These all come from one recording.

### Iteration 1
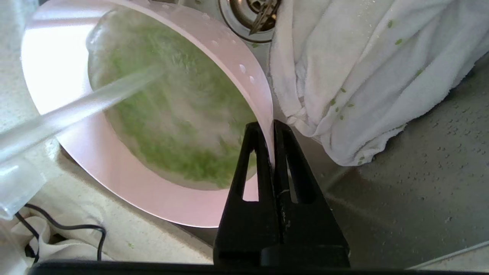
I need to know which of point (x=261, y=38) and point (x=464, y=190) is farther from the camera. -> Point (x=261, y=38), it's more distant.

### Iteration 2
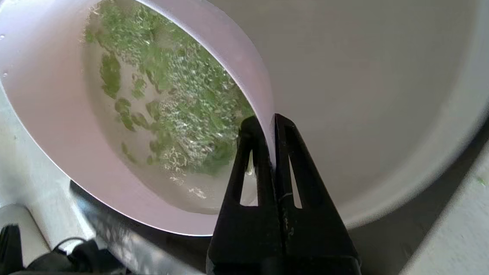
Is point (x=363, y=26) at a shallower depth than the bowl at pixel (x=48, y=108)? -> no

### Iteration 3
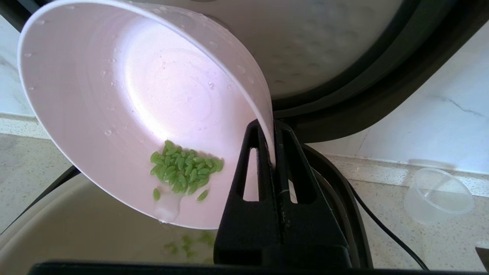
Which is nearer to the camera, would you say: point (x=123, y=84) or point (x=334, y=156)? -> Point (x=123, y=84) is nearer.
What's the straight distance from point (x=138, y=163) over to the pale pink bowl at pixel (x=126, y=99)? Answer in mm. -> ~51mm
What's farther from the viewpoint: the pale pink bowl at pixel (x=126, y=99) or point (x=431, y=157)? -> point (x=431, y=157)
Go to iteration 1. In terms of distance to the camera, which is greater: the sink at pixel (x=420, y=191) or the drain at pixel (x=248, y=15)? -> The drain.
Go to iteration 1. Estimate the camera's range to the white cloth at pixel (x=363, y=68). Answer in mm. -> I'd say 313mm.

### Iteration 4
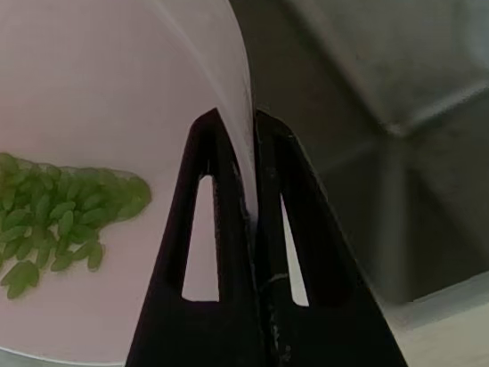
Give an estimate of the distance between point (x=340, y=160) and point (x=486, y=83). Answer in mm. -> Straight line: 125mm.
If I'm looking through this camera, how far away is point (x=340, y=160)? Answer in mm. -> Its depth is about 488mm.
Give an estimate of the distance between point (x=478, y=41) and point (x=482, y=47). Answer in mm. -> ~5mm
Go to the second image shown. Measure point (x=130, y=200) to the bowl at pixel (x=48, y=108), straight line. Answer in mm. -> About 80mm, straight-line.

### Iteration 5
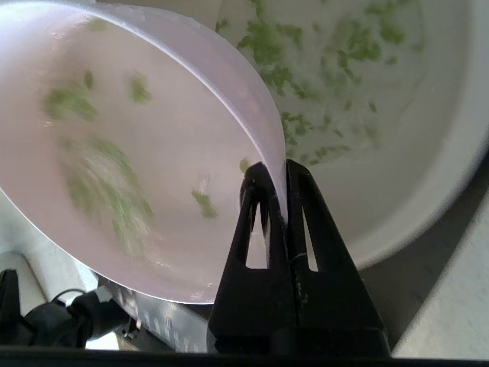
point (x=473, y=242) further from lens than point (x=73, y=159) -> yes
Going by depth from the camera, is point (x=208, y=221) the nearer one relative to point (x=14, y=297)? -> yes
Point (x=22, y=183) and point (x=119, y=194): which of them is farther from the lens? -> Looks like point (x=119, y=194).
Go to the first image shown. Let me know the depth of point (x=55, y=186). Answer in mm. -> 396mm or so.
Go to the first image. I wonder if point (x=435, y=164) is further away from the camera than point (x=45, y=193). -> no
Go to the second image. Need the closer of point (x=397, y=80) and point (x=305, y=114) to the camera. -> Point (x=397, y=80) is closest.
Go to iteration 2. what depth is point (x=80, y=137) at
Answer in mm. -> Roughly 189mm.
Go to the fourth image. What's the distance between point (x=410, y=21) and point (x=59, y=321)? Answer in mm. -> Estimated: 368mm.
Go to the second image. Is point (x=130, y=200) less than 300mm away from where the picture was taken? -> yes
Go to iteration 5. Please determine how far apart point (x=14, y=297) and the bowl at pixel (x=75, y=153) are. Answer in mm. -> I'd say 386mm.
